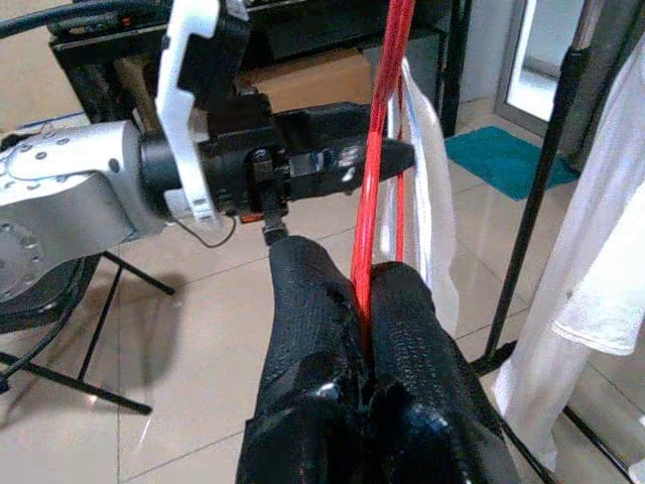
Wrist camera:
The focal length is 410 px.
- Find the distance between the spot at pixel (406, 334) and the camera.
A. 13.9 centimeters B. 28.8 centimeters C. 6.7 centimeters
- C.
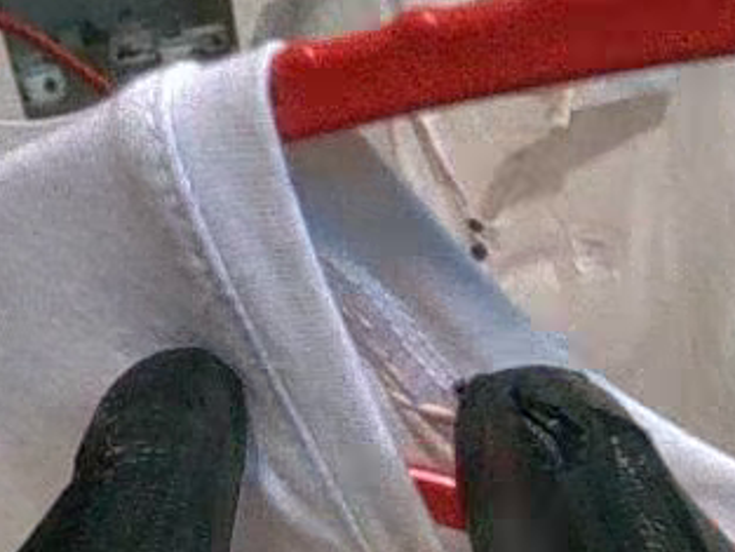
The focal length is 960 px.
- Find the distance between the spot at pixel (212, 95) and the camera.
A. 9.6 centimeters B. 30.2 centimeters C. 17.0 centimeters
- A.
